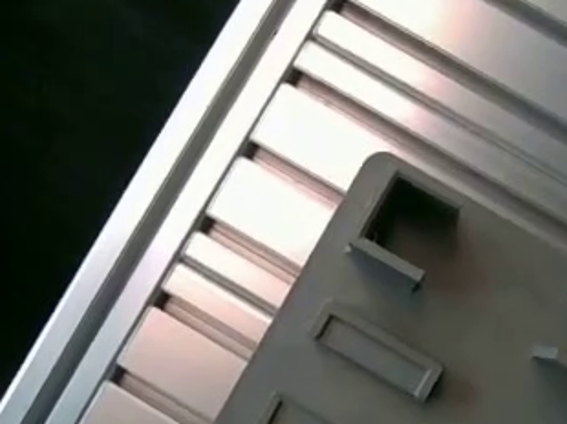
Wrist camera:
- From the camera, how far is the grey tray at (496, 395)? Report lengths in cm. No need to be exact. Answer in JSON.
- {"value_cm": 30}
